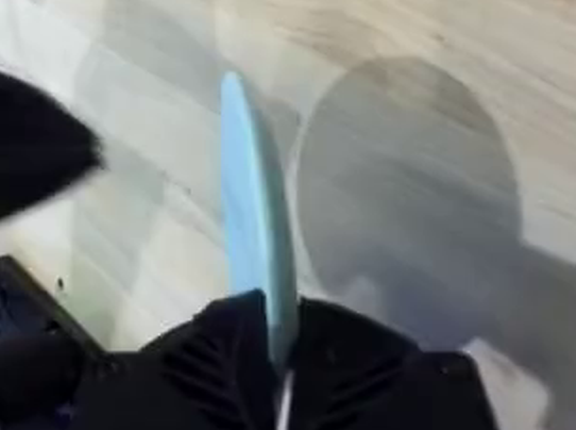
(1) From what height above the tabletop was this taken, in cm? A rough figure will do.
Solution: 21 cm
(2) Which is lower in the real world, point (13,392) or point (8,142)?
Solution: point (13,392)
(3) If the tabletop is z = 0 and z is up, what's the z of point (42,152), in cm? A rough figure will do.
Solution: 11 cm
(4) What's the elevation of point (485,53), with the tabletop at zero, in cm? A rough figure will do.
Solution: 0 cm
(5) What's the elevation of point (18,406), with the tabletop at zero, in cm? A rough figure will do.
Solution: 6 cm
